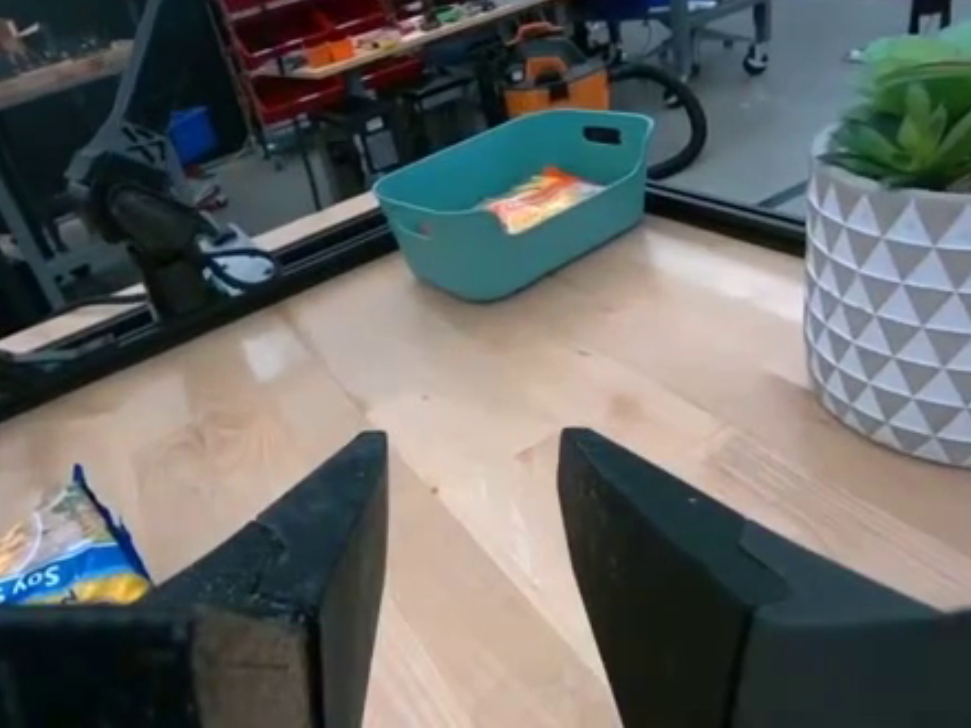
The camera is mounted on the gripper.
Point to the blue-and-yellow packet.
[47, 552]

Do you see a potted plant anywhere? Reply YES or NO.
YES

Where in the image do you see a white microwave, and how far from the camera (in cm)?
I can't spot any white microwave.

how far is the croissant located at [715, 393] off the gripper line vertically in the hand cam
I don't see the croissant anywhere in the frame.

